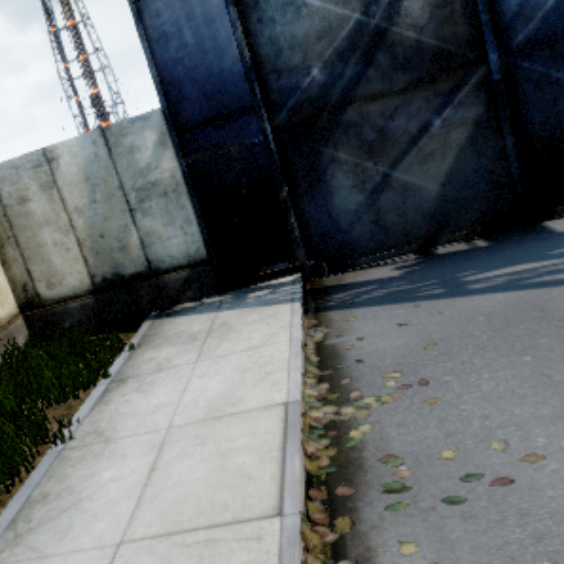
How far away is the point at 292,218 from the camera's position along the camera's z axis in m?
11.2

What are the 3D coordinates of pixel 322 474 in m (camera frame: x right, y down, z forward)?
(0.33, 1.67, 5.39)

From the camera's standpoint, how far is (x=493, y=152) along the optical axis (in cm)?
1089

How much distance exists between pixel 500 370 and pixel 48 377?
20.9 ft

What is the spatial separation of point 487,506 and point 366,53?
8.03 metres

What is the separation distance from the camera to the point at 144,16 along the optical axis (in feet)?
33.6

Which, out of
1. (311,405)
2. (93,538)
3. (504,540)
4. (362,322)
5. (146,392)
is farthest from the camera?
(362,322)

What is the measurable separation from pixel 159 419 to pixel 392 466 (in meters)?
2.80

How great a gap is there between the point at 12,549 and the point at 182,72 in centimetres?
815

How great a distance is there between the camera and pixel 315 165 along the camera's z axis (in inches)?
432

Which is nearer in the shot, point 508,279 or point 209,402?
point 209,402

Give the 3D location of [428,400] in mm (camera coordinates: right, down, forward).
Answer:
(1393, 1151, 6170)

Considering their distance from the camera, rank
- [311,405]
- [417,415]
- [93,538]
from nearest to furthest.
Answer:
1. [93,538]
2. [417,415]
3. [311,405]

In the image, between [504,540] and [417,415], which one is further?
[417,415]

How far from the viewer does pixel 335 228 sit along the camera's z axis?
37.0 ft

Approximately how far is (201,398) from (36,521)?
232cm

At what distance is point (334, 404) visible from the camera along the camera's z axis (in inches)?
259

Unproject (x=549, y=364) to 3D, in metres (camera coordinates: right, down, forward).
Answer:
(2.54, 0.79, 6.27)

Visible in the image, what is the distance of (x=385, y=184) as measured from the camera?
1099cm

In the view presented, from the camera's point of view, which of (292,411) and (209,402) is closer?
(292,411)

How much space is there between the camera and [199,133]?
10766mm

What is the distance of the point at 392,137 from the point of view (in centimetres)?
1080

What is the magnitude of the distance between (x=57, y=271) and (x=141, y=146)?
3015mm
